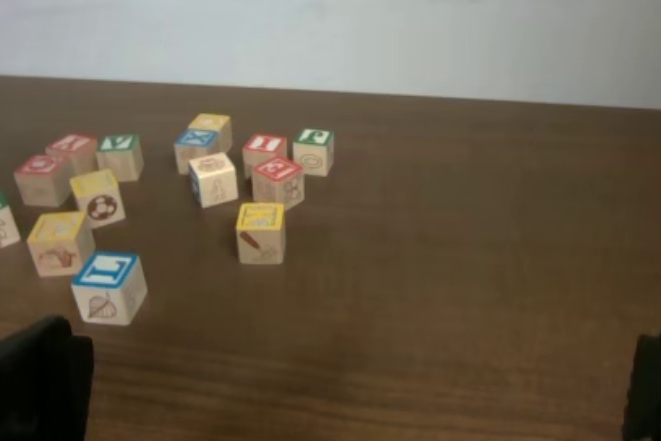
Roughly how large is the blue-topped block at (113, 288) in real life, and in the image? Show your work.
Actual size ≈ 4.3 cm
Opposite edges: (72, 288), (146, 288)
Size in the image = 146 - 72 = 74 px
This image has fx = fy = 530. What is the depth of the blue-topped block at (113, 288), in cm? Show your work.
Distance = focal length · actual size / size in the image = 530 · 4.3 / 74 = 30.8 cm
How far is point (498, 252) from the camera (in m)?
0.382
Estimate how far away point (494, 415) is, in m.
0.268
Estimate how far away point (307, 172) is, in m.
0.469
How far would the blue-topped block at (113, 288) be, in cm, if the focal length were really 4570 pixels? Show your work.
Distance = focal length · actual size / size in the image = 4570 · 4.3 / 74 = 265.6 cm
